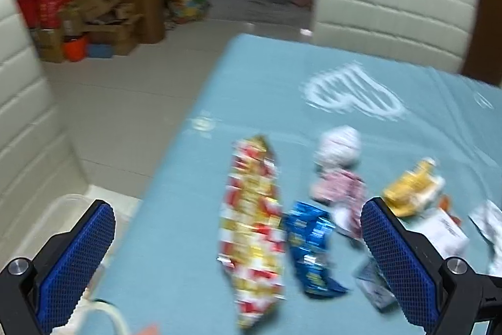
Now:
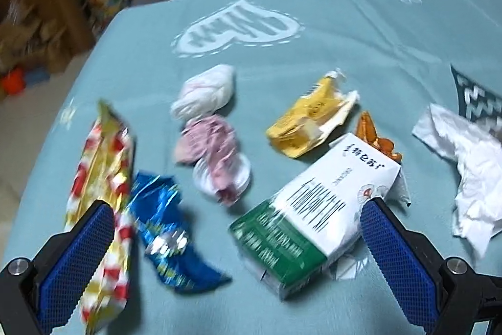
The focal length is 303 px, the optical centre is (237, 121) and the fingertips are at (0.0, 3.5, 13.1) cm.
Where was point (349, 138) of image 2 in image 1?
[442, 213]
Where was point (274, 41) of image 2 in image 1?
[385, 116]
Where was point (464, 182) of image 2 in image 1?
[496, 257]
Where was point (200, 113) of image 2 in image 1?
[338, 165]
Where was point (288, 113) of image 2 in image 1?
[397, 182]
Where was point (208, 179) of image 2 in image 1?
[344, 218]
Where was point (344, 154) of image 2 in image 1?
[439, 223]
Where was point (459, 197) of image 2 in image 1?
[490, 266]
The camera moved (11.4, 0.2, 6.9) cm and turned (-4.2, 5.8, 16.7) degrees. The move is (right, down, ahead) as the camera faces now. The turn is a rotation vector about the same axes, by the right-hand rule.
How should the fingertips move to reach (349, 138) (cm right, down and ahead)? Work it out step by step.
Match in image 1: (442, 213)
Lens distortion: too large to triangulate
Depth ≈ 18.7 cm
Right of the camera ≈ 7.3 cm
Down from the camera ≈ 1.1 cm
Offset = (right, down, depth) − fingertips = (7.3, 1.1, 18.7) − (0.0, 3.5, 13.1) = (7.3, -2.4, 5.6) cm
Would the fingertips close on that exact spot? no
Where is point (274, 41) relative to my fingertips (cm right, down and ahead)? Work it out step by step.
Match in image 1: (385, 116)
Lens distortion: too large to triangulate
Depth ≈ 35.1 cm
Right of the camera ≈ 4.4 cm
Down from the camera ≈ -9.5 cm
Offset = (right, down, depth) − fingertips = (4.4, -9.5, 35.1) − (0.0, 3.5, 13.1) = (4.4, -13.0, 22.0) cm
Would the fingertips close on that exact spot? no
